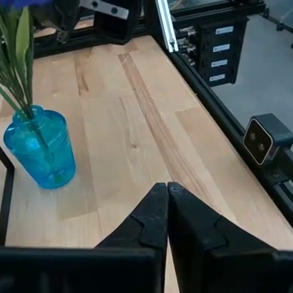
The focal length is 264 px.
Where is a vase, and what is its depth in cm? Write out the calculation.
Location: (41, 146)
Edge pixels: (14, 154), (70, 140)
Span in the image = sqrt((70 - 14)^2 + (154 - 140)^2) = 58 px
True span: about 6.3 cm
Depth = focal length * true span / span in the image = 264 * 6.3 / 58 = 28.7 cm
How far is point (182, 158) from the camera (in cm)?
35.0
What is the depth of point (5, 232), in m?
0.298
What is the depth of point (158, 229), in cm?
6.6
